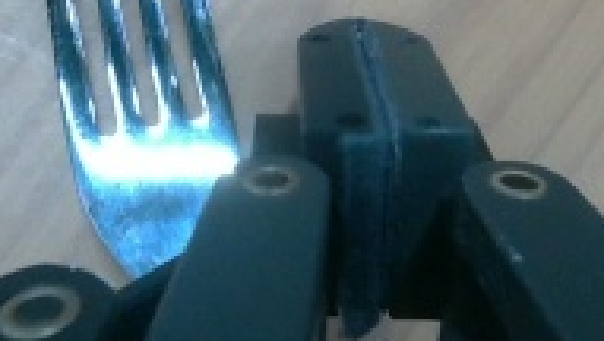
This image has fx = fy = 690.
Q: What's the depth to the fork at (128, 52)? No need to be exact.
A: 101 mm
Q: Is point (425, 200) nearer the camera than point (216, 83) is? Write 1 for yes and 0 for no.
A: 1
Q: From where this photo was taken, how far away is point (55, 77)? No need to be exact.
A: 100 mm
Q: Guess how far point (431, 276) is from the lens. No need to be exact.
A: 84 mm
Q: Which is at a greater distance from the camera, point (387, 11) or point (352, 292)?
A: point (387, 11)
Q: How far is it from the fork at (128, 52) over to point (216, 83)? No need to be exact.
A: 14 mm
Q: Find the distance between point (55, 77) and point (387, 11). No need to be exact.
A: 53 mm
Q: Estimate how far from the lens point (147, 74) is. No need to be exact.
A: 102 mm
